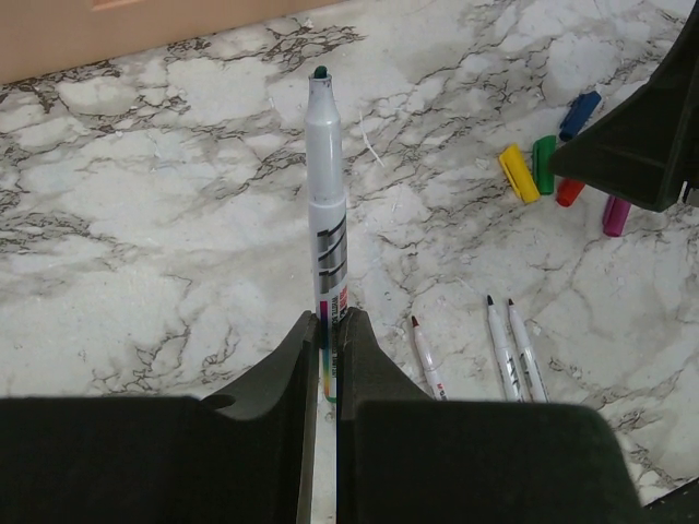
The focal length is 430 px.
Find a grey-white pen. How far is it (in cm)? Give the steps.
Pixel: (327, 197)
Endpoints: (310, 235), (347, 234)
Size in pixels = √((347 − 310)² + (235 − 234)²) = 37 px
Actual size ≈ 1.0 cm
Distance from the camera = focal length × actual size ÷ size in pixels = 430 × 1.0 ÷ 37 = 11.6 cm
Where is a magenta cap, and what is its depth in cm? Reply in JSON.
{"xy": [617, 214], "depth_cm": 31.2}
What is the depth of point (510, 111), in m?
0.305
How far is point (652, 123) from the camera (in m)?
0.218
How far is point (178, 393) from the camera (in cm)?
24.1
